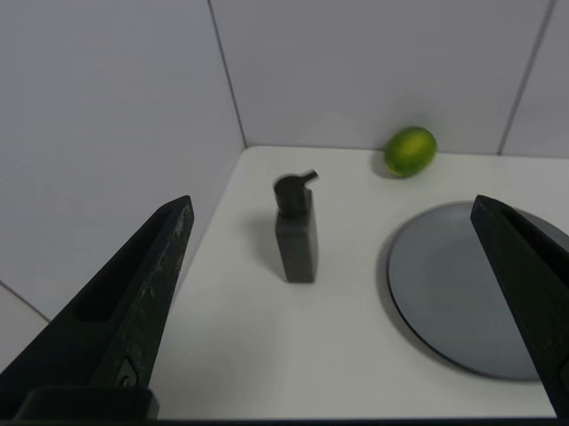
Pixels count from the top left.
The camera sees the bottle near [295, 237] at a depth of 15.0 in.
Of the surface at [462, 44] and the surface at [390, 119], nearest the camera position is the surface at [462, 44].
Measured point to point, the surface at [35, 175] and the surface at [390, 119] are 17.7 in apart.
